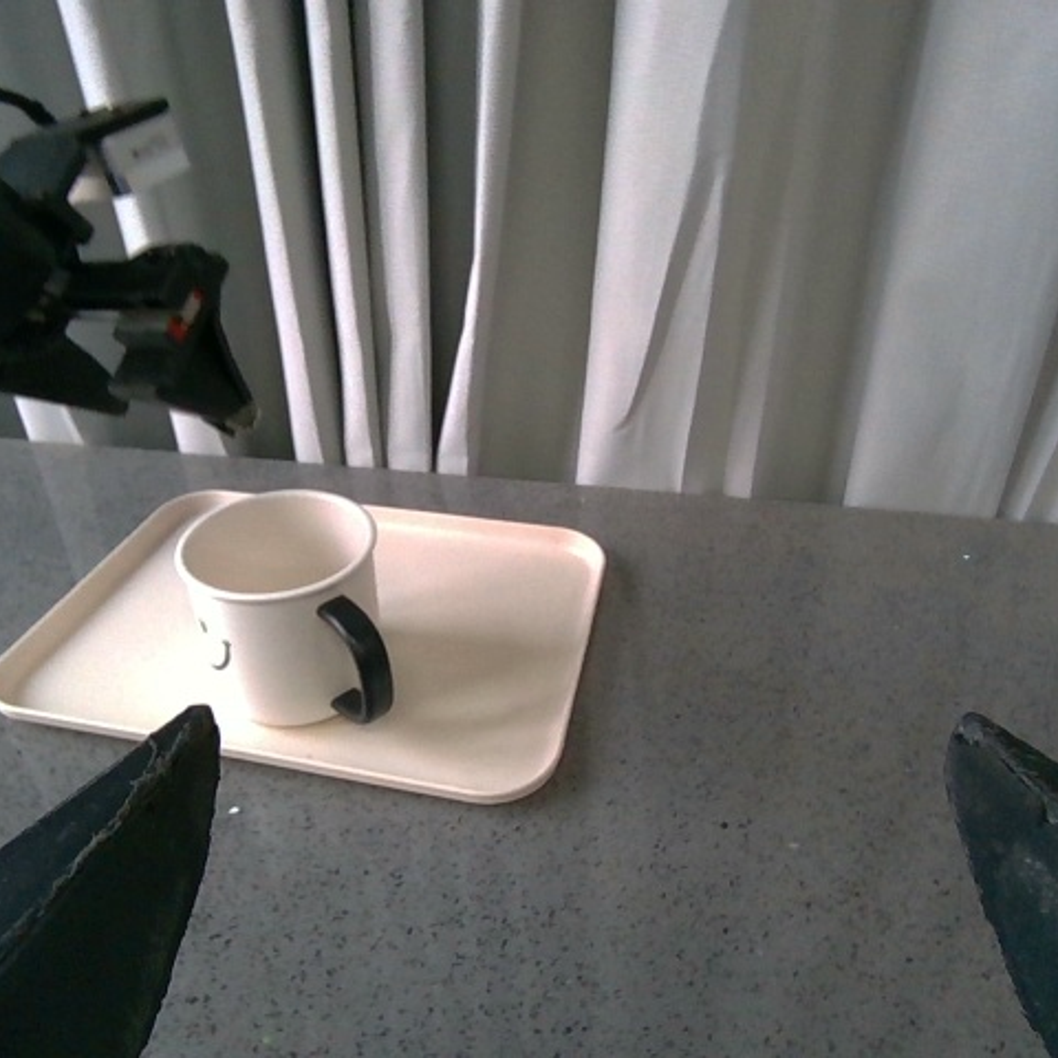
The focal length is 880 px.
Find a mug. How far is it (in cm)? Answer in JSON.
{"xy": [274, 563], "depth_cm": 45.7}
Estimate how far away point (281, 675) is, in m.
0.402
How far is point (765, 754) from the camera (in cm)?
41.8
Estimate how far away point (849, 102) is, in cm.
48.3
